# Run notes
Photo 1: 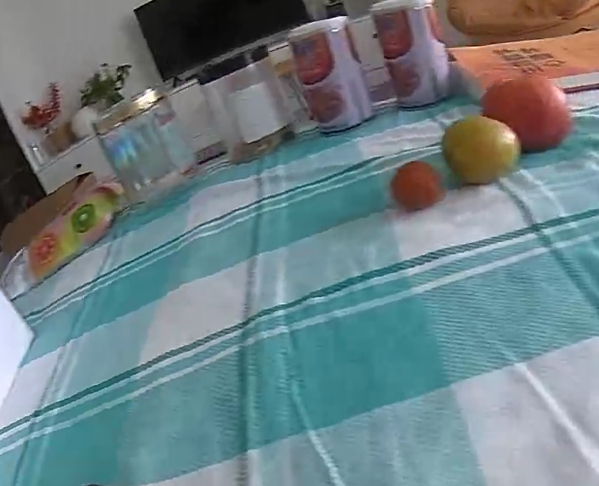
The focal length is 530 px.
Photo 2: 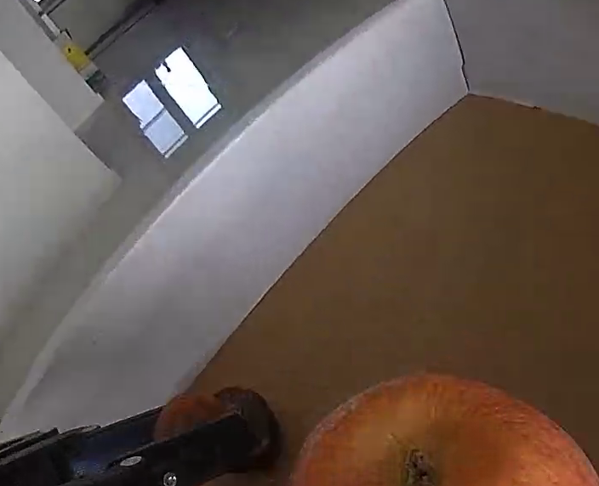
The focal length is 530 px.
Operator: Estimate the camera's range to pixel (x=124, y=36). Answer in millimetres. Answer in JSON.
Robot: {"value_mm": 4482}
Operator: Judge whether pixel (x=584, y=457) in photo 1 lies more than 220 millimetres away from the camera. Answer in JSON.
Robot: {"value": false}
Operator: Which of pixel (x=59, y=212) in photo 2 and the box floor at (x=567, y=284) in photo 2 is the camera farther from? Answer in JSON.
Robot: {"value": "pixel (x=59, y=212) in photo 2"}
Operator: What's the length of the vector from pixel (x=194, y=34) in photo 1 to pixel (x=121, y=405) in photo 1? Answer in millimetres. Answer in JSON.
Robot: {"value_mm": 2808}
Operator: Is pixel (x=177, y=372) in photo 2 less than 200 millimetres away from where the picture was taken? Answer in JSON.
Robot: {"value": false}
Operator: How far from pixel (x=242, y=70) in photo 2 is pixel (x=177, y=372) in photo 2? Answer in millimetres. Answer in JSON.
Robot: {"value_mm": 2146}
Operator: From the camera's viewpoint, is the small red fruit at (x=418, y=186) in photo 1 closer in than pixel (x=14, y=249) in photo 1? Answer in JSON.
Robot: {"value": true}
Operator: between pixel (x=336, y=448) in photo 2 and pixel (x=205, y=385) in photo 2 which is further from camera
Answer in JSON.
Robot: {"value": "pixel (x=205, y=385) in photo 2"}
